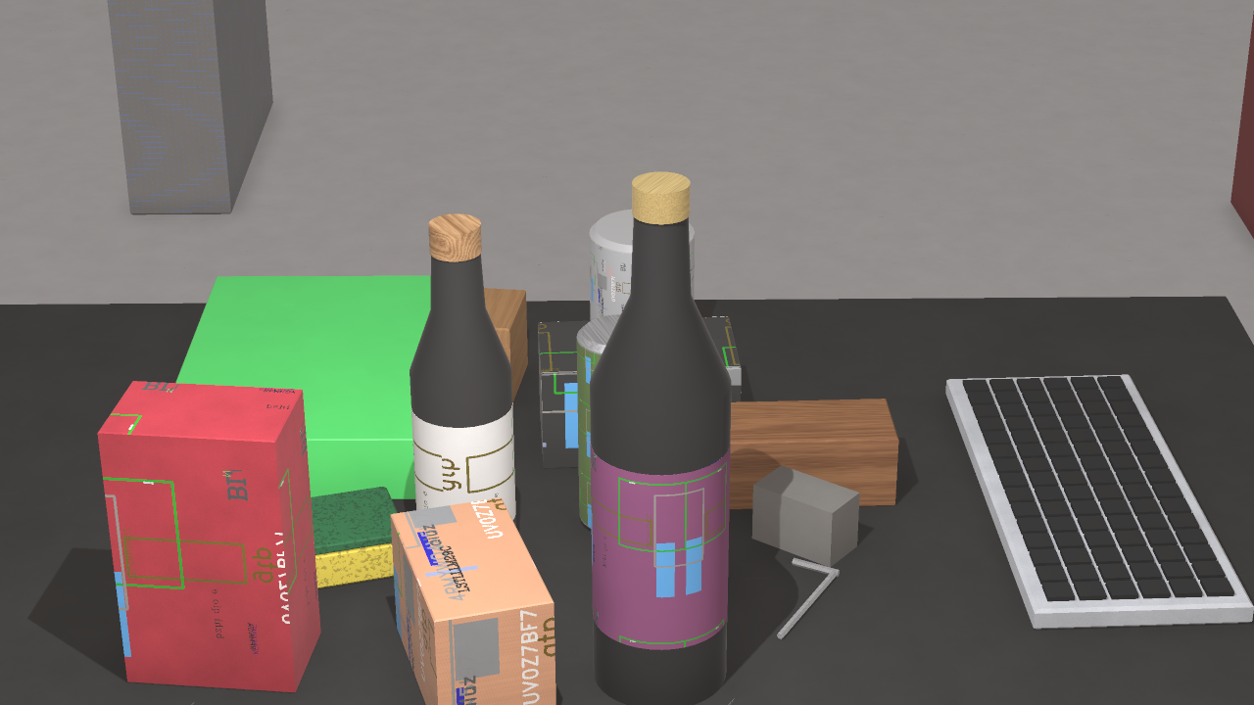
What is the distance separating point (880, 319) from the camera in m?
1.733

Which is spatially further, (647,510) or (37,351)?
(37,351)

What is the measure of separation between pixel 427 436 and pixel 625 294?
0.954 ft

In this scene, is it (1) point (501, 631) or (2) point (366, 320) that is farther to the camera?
(2) point (366, 320)

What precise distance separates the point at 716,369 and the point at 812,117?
11.317 feet

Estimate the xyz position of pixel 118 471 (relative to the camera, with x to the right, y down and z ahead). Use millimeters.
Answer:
(-276, 64, 1246)

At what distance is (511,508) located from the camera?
138.5 cm

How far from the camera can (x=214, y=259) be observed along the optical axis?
157.52 inches

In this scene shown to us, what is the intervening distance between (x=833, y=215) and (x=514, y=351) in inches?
102.74

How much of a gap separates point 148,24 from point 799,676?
2.964m

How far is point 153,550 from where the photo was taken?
1.266 meters

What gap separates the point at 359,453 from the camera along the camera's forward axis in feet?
4.847

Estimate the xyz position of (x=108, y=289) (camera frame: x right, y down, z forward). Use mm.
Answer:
(-878, -107, 3893)

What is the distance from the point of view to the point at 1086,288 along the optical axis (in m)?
3.880

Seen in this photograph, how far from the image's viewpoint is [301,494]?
1.289 meters

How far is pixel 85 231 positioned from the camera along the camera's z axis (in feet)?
13.502

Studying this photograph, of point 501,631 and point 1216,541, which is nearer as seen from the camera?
point 501,631
